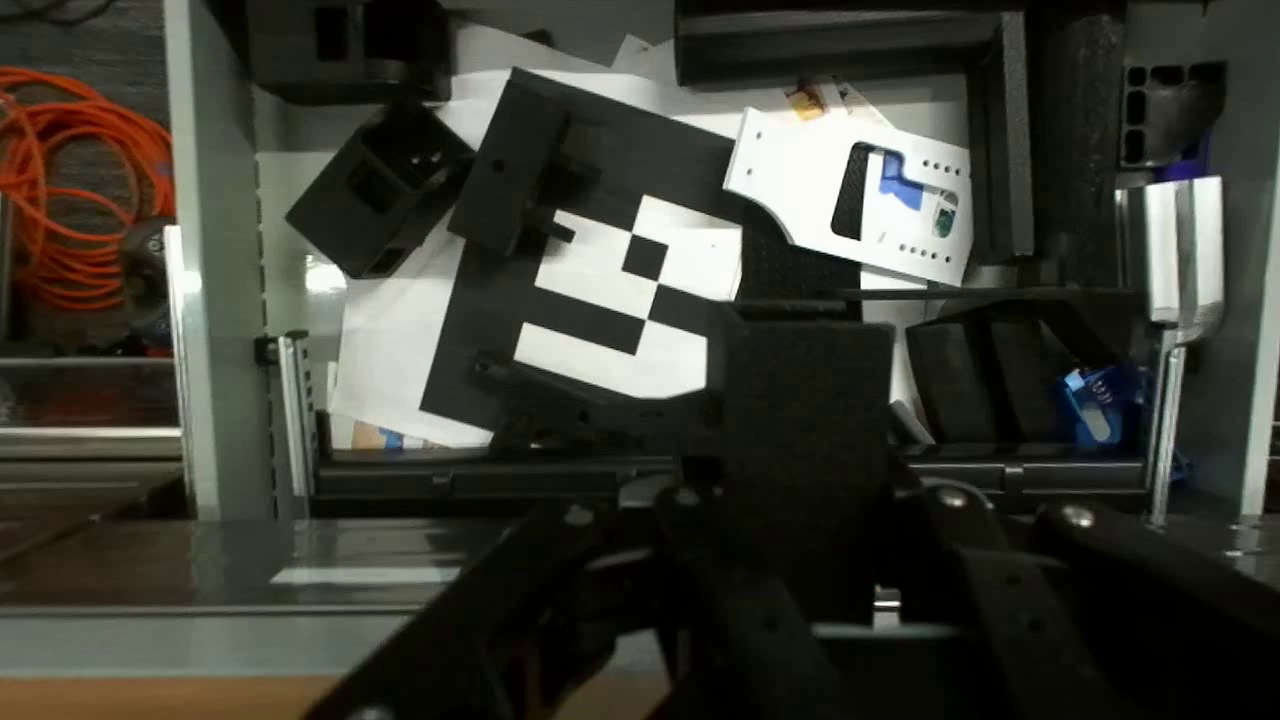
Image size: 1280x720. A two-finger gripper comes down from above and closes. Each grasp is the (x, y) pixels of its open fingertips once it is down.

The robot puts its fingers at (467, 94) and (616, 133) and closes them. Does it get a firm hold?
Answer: Yes

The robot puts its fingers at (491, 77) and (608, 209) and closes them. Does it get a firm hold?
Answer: Yes

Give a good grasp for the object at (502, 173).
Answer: [[509, 267], [577, 107]]

